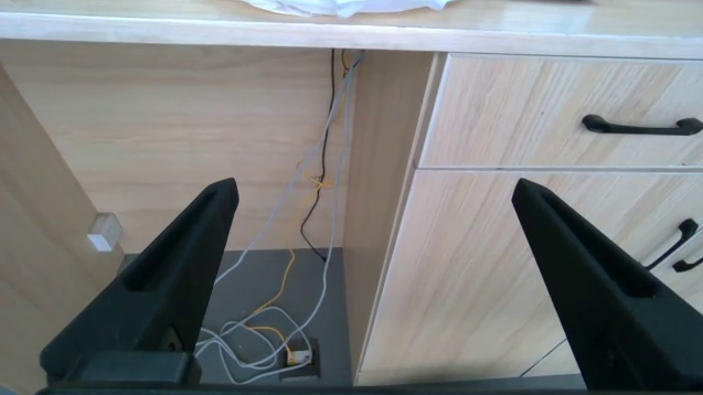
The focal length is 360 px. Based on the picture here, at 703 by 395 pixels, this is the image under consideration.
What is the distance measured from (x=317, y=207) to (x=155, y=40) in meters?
0.814

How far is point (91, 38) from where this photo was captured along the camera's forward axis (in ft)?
0.921

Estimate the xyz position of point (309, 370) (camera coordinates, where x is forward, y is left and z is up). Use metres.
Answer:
(0.983, 0.117, -0.481)

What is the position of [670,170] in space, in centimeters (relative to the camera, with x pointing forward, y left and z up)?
(42.9, -38.2, 3.3)

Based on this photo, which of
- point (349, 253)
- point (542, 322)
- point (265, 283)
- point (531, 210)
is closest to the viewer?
point (531, 210)

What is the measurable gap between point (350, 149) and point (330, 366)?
60.4cm

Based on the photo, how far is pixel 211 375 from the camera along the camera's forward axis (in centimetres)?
96.4

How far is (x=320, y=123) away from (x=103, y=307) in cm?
82.1

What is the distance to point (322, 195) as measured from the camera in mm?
1044

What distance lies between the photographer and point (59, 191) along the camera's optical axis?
2.835 feet

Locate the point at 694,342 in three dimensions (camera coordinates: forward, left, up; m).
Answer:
(0.069, -0.066, -0.028)

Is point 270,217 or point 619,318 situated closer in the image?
point 619,318

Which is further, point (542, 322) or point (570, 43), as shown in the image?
point (542, 322)

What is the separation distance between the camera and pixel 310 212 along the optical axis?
1099mm

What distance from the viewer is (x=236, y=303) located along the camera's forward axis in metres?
1.084

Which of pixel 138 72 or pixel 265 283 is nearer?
pixel 138 72

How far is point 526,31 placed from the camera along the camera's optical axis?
0.984 ft

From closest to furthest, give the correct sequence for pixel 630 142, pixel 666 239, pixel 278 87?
pixel 630 142
pixel 666 239
pixel 278 87

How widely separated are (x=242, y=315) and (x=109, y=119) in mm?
628

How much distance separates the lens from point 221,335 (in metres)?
1.026

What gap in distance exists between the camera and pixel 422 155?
0.393m

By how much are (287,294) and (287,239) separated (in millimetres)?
179

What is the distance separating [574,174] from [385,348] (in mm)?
490
